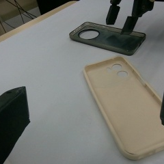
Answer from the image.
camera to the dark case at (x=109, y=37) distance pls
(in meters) In camera coordinates, the dark case at (x=109, y=37) has a depth of 0.35 meters.
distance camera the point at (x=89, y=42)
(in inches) The camera sees the point at (x=89, y=42) at a depth of 13 inches.
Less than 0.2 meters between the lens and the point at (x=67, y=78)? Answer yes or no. no
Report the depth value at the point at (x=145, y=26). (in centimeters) The z-distance from the camera to the point at (x=145, y=26) is 36 centimeters.
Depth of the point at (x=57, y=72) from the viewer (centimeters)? The point at (x=57, y=72) is at a depth of 28 centimeters.
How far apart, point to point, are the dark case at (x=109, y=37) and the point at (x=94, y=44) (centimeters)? The vector from the dark case at (x=109, y=37) to the point at (x=94, y=44) has a length of 4 centimeters.
